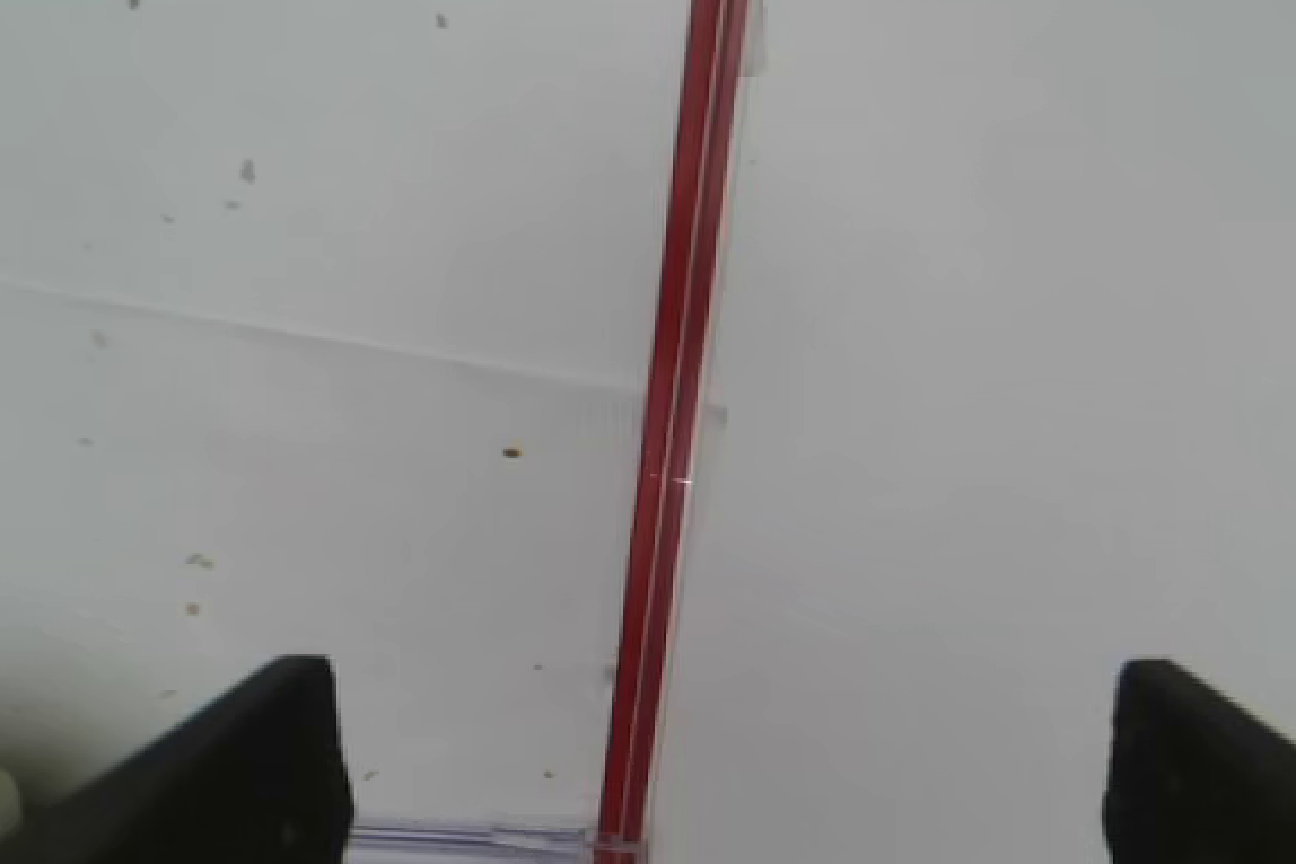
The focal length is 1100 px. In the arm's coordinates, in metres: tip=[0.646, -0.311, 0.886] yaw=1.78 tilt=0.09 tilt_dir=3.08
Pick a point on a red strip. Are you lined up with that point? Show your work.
Red strip: pixel (680, 384)
Where the gripper would land: (710, 438)
Error right in the picture ≈ -0.007 m
Error up in the picture ≈ 0.012 m
Picture right, in the arm's axes = (cos(yaw), sin(yaw)) = (cos(1.78), sin(1.78)) = (-0.208, 0.978)
Picture up, in the arm's axes = (-sin(yaw), cos(yaw)) = (-0.978, -0.208)
Move = error right · picture right + error up · picture up = -0.007 · (-0.208, 0.978) + 0.012 · (-0.978, -0.208) = (-0.010, -0.009) m
Target = tip + move = (0.646, -0.311) + (-0.010, -0.009) = (0.636, -0.320) m
Length of the move = √((-0.010)² + (-0.009)²) = 0.013 m
Lined up (within 0.02 m)? 0.013 < 0.02, so yes
